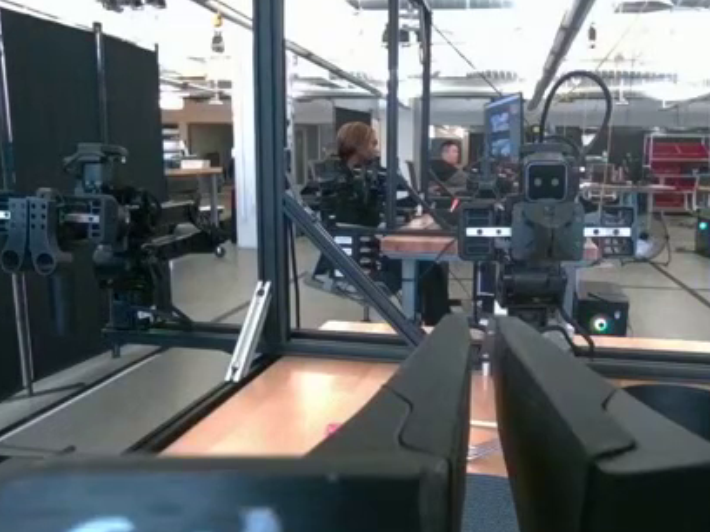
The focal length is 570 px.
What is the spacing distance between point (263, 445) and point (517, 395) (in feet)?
1.722

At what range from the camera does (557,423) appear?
0.221 ft

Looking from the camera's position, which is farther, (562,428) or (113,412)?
(113,412)

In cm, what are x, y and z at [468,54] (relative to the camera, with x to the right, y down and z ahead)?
(87.6, -162.3, 420.6)

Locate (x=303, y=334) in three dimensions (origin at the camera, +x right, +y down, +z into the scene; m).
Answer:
(-0.072, 0.101, 0.850)

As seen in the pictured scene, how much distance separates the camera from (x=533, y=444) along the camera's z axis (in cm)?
7.9

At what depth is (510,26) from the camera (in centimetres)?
406.7

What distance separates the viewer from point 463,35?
4.161m

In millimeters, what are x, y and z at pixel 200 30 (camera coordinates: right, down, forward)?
(-1164, -1813, 4467)

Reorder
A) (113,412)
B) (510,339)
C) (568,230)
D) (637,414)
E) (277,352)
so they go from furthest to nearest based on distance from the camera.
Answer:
(113,412), (277,352), (568,230), (510,339), (637,414)

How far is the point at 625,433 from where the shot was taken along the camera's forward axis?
0.193 feet

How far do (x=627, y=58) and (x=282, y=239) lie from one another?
4.379 m

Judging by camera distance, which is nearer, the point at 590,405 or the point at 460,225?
the point at 590,405

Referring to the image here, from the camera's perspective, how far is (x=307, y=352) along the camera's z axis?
816mm

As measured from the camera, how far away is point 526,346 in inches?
3.39

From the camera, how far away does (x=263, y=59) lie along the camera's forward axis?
2.505 ft

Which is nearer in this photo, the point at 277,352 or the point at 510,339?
the point at 510,339

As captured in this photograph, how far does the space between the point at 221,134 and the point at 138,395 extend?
2.607 m

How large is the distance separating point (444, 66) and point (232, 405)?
411.8 centimetres

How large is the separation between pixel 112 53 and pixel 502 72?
2652 mm

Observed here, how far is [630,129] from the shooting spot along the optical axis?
430.4 cm

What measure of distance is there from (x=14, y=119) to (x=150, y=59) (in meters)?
1.047

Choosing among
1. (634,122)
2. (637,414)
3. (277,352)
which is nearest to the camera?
(637,414)
